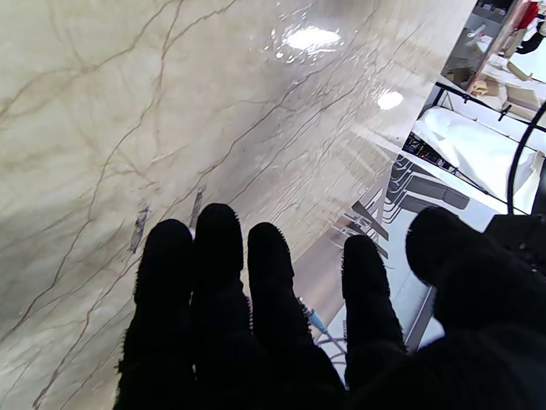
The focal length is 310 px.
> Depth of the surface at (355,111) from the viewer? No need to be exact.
It's roughly 454 millimeters from the lens.
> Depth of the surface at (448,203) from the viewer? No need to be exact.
It's roughly 1092 millimeters from the lens.
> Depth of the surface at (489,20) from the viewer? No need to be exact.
It's roughly 1899 millimeters from the lens.
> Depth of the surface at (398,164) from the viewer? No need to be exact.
It's roughly 1166 millimeters from the lens.
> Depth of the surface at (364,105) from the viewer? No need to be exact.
It's roughly 469 millimeters from the lens.
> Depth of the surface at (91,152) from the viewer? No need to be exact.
It's roughly 175 millimeters from the lens.
